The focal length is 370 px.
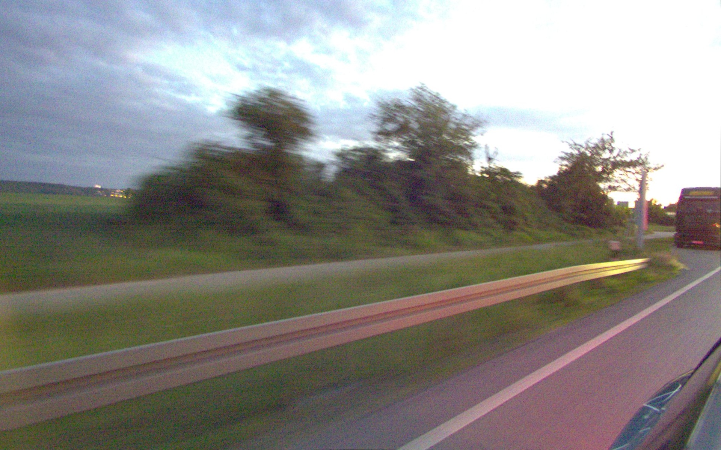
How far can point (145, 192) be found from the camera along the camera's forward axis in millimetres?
14683

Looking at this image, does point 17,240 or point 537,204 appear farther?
point 537,204

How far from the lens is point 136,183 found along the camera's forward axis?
15.9 m

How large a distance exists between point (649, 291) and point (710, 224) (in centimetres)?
2112

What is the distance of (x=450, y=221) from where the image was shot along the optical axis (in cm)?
1984

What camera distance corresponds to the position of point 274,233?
40.7 feet

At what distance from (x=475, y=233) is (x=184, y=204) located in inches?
549

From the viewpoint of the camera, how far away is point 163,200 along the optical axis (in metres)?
14.7

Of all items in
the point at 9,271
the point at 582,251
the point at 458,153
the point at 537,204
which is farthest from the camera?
the point at 537,204

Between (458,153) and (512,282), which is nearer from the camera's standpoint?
(512,282)

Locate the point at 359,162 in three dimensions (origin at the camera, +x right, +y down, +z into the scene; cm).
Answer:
(18, -298, 1979)

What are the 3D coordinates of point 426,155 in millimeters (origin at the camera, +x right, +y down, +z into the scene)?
(4076, -3622, 21326)

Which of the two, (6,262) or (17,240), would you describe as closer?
(6,262)

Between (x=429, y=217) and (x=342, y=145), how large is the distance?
6.31 m

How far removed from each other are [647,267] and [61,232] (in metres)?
19.0

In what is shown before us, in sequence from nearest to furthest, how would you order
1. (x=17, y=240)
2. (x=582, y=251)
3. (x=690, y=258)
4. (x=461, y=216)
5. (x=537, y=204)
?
1. (x=17, y=240)
2. (x=582, y=251)
3. (x=690, y=258)
4. (x=461, y=216)
5. (x=537, y=204)

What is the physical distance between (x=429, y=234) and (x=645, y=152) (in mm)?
29666

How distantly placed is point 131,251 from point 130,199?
500 cm

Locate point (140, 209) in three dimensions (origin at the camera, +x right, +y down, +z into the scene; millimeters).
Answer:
(-8243, -433, 14295)

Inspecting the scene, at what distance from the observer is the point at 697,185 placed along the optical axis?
23.7m

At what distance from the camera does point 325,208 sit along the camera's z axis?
1529 centimetres

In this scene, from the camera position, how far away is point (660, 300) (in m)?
7.24

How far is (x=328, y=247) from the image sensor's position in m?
13.2
